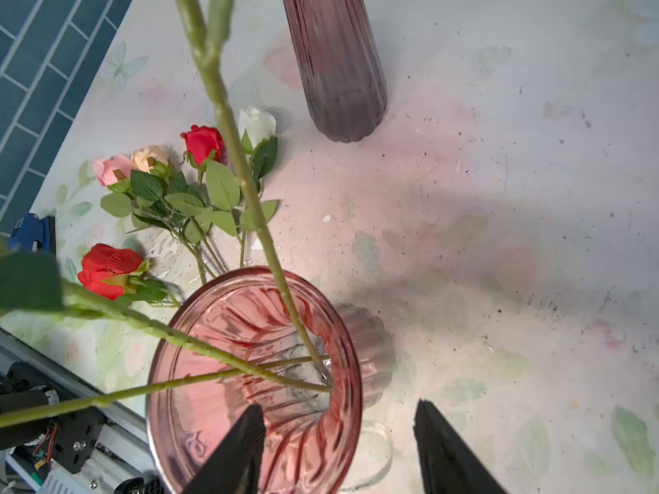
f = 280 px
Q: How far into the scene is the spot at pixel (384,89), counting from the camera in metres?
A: Roughly 0.347 metres from the viewpoint.
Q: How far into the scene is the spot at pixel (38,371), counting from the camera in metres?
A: Roughly 0.420 metres from the viewpoint.
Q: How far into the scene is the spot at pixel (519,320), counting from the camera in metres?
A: Roughly 0.278 metres from the viewpoint.
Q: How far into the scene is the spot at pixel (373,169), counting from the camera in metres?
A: Roughly 0.365 metres from the viewpoint.
